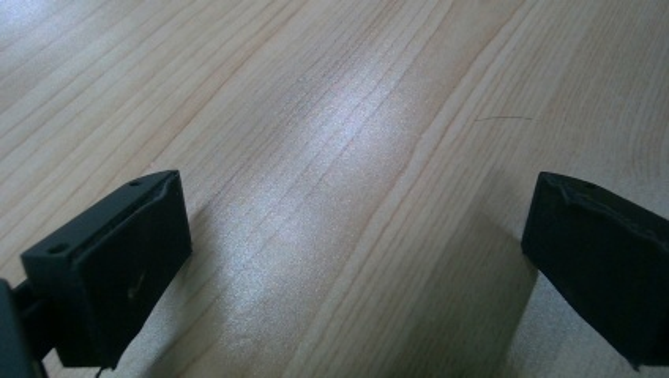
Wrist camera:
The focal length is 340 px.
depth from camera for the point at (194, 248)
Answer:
3.8 in
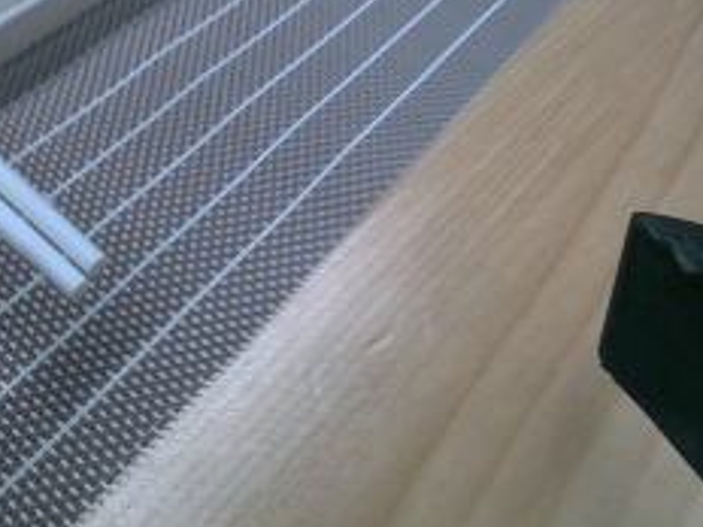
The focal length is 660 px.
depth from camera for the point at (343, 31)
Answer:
6.6 in
